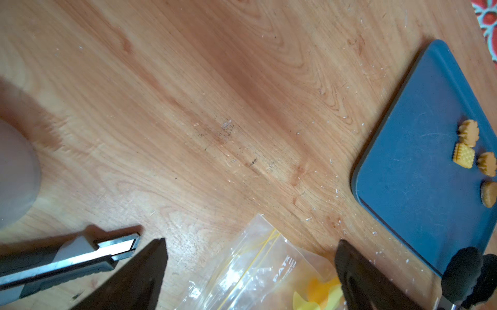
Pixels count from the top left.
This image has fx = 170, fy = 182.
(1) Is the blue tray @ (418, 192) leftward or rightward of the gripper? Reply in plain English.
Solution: Compared with the jaws, the blue tray @ (418, 192) is off to the right.
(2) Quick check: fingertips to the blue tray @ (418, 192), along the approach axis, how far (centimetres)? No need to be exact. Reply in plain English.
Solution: Moving straight along its axis, the tool tip reaches the level of the blue tray @ (418, 192) after 16 centimetres.
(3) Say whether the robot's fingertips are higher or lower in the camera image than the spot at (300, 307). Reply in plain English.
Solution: The robot's fingertips are higher in the camera image.
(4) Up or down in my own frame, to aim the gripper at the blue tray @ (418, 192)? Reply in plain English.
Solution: For pointing at the blue tray @ (418, 192), the required vertical shift in the gripper's frame is down.
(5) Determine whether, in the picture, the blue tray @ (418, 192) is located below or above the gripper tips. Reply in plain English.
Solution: The blue tray @ (418, 192) appears above the gripper tips in the picture.
